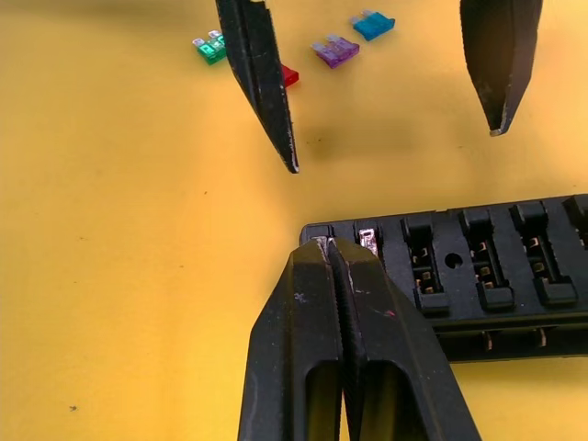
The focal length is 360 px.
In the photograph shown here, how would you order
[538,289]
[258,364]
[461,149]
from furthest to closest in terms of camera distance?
1. [461,149]
2. [538,289]
3. [258,364]

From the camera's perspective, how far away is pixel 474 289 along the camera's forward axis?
109mm

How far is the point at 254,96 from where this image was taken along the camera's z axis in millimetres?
116

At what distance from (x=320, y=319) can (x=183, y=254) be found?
0.289 feet

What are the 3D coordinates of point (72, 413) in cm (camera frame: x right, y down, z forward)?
(-7.3, 6.3, 11.7)

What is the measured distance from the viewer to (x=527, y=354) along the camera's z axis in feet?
0.366

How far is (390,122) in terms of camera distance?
15.9 centimetres

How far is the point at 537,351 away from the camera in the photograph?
112 millimetres

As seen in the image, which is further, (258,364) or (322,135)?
(322,135)

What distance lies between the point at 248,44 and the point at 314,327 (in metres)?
0.090

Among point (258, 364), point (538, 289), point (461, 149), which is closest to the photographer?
point (258, 364)

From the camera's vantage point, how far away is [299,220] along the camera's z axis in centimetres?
14.0

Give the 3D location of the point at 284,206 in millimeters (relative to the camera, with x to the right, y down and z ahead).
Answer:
(-4, -5, 143)

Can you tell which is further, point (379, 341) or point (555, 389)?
point (555, 389)

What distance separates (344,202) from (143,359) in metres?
0.092

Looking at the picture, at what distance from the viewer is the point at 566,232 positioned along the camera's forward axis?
0.109 meters

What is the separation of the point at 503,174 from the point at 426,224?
5.3 cm

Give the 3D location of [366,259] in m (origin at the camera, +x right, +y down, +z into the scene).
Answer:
(0.015, 0.009, 0.078)

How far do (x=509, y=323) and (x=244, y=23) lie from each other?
120mm

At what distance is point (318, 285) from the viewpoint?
0.233 ft

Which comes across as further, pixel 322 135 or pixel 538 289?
pixel 322 135

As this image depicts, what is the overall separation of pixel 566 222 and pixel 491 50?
6.1 cm

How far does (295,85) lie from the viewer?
175 mm
